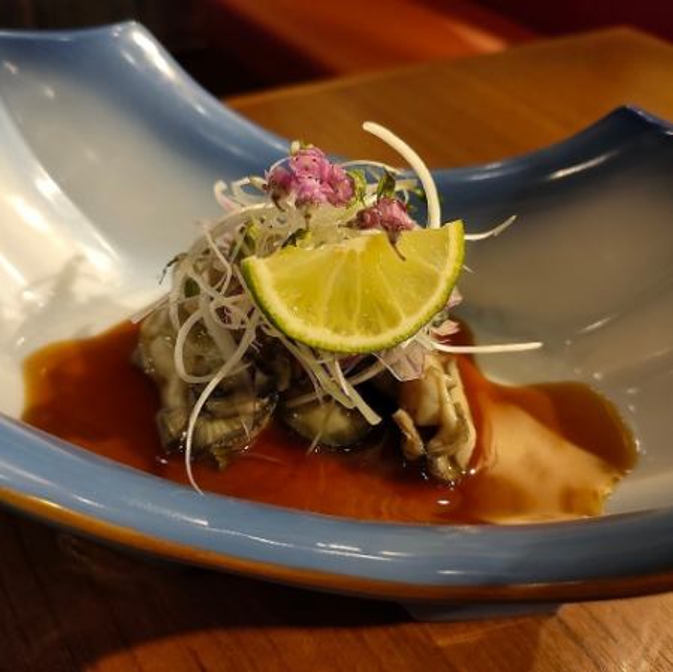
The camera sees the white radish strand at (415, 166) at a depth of 0.29m.
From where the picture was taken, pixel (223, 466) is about 0.27m away.
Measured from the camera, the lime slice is 0.25m away.
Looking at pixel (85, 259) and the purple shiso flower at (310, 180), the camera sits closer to the purple shiso flower at (310, 180).
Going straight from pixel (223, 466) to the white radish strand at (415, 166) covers 0.08m.
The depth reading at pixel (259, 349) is 0.28m.
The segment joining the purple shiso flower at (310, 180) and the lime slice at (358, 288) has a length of 0.03m.
